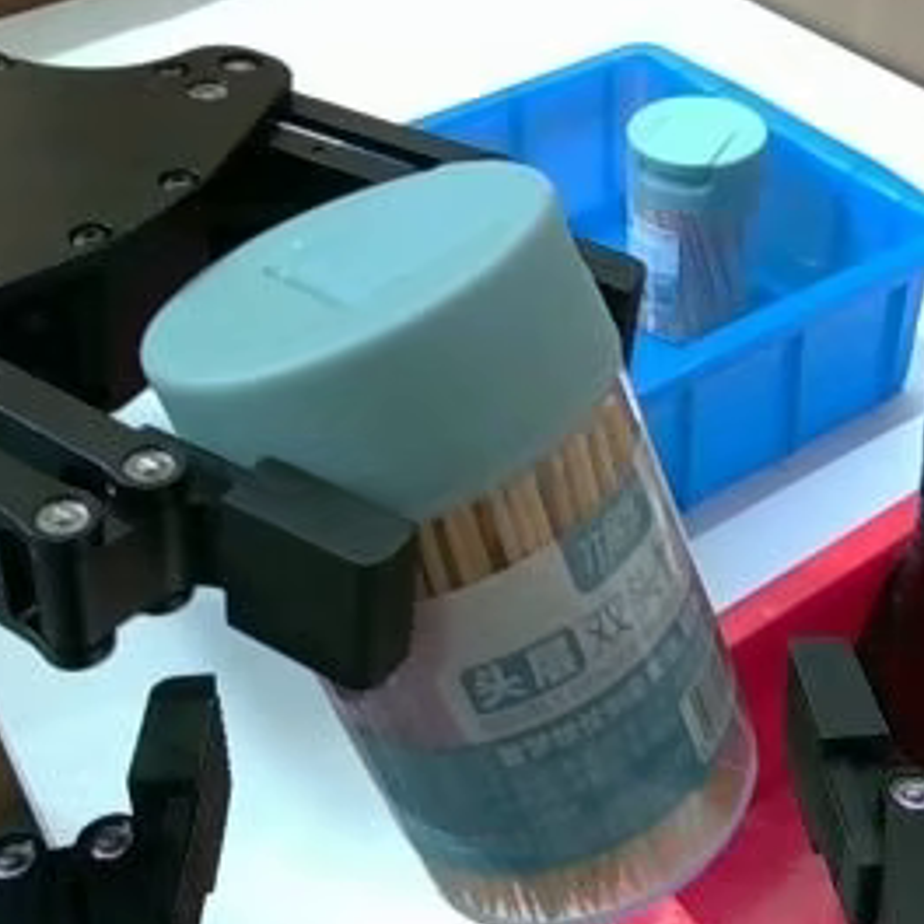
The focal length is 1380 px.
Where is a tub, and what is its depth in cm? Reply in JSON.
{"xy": [516, 582], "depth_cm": 14.2}
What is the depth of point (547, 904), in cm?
15.8
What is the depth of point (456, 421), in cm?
13.5
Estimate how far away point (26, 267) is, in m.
0.156
